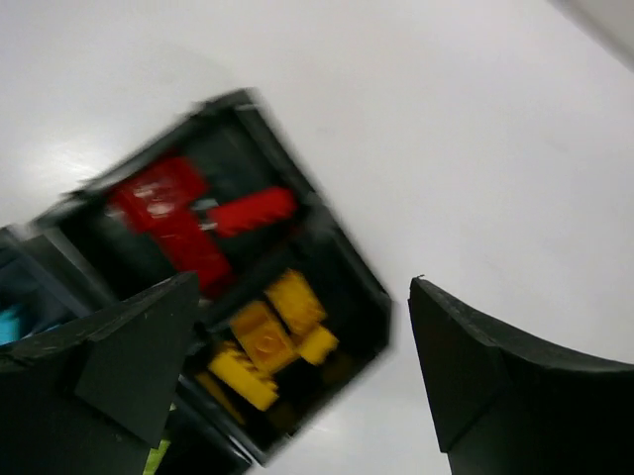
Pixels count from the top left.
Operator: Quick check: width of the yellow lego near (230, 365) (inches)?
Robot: 1.0
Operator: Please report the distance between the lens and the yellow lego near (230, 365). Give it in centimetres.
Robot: 32.6
